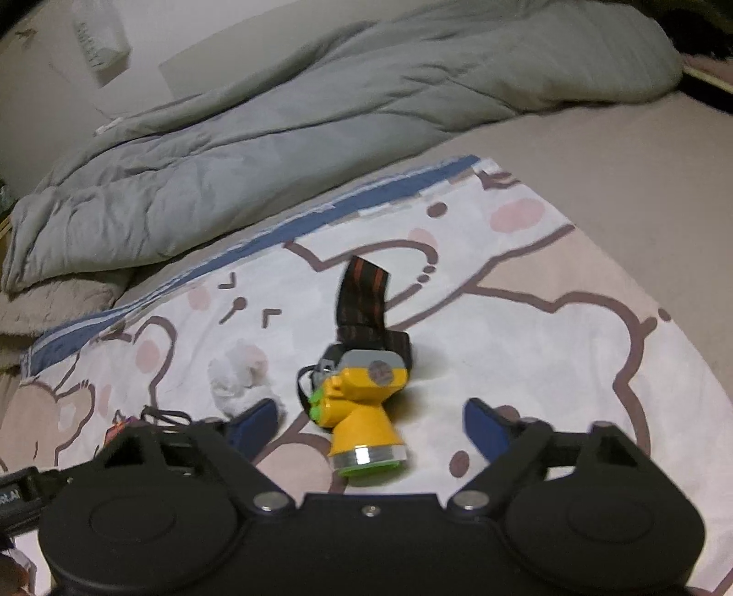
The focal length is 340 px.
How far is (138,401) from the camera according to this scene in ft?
1.054

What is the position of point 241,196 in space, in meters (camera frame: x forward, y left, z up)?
(0.509, 0.219, 0.200)

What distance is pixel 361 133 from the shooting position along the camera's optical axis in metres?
0.507

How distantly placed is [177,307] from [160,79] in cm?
88.8

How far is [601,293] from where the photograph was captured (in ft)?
0.777

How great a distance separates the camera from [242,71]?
2.445ft

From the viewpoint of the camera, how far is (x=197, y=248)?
0.556m

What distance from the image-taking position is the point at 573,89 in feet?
1.611

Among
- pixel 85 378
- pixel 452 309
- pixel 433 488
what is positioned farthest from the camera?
pixel 85 378

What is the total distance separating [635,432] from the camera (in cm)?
16.6

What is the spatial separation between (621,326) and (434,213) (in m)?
0.237

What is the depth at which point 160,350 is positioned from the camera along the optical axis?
350 mm

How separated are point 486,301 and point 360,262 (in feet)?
0.449

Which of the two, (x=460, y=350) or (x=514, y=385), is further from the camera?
(x=460, y=350)

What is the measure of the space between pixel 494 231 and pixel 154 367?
41.0cm

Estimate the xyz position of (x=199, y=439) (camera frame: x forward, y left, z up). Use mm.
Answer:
(75, 44, -31)

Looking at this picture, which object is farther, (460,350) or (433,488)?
(460,350)

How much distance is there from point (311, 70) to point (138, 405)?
780mm

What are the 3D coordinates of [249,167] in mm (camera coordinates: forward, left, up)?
(508, 208, 254)

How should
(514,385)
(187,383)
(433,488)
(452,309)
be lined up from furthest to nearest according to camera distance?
(187,383)
(452,309)
(514,385)
(433,488)

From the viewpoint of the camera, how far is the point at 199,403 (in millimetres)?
296

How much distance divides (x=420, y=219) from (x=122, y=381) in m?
0.425

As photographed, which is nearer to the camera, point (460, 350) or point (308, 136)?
point (460, 350)
